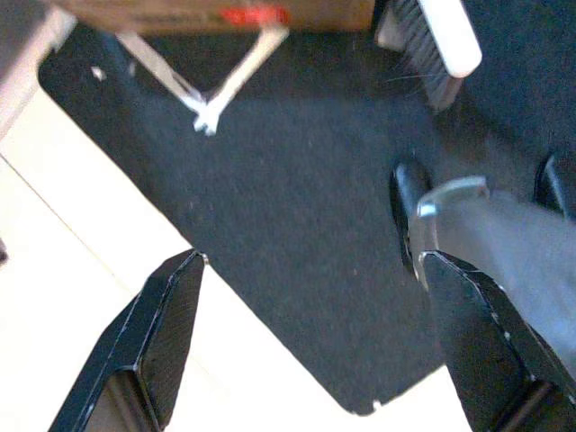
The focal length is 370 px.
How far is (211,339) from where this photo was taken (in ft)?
2.482

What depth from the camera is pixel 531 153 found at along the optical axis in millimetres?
572

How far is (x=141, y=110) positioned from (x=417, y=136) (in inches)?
19.45

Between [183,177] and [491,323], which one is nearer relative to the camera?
[491,323]

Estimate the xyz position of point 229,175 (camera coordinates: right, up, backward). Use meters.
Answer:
(-0.118, 0.068, -0.665)

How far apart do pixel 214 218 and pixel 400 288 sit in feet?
1.229

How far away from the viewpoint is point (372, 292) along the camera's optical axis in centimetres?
67.5

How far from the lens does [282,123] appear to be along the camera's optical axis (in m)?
0.627

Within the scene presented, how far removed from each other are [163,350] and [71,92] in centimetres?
76.9

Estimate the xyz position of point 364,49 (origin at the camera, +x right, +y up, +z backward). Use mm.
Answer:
(116, 261, -576)

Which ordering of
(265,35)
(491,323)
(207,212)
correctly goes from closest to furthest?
(491,323), (265,35), (207,212)

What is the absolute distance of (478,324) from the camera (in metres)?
0.081

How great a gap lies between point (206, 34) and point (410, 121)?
0.375 meters

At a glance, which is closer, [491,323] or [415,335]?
[491,323]

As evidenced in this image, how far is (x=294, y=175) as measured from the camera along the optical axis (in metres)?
0.643

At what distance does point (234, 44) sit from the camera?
0.607 m

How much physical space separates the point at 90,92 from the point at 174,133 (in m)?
0.186

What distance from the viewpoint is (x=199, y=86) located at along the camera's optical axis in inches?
24.90

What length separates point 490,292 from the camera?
80 millimetres

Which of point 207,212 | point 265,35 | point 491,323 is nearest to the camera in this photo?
point 491,323

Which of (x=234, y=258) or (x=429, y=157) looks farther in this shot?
(x=234, y=258)

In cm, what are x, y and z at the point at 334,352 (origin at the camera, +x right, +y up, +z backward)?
(8.3, -28.2, -71.6)

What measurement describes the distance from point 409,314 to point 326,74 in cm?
45.8
